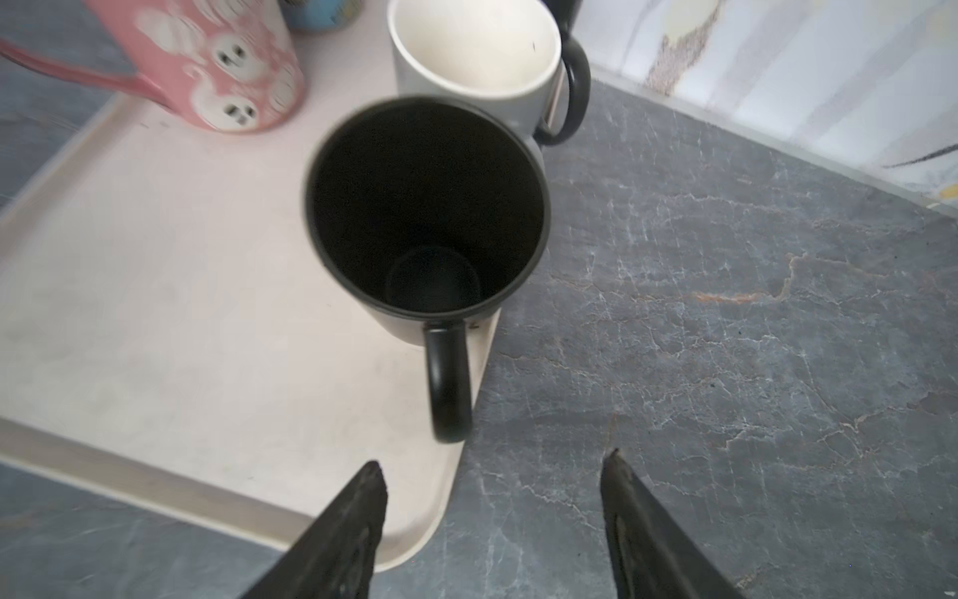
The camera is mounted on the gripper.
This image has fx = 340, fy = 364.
**Question:** If the camera had to dodge the beige tray seen at (204,385), which way should it dodge, left or right?
**Answer:** right

**Question:** Moving the beige tray seen at (204,385) which way, left or right, would make it less off-centre in the picture?
**Answer:** right

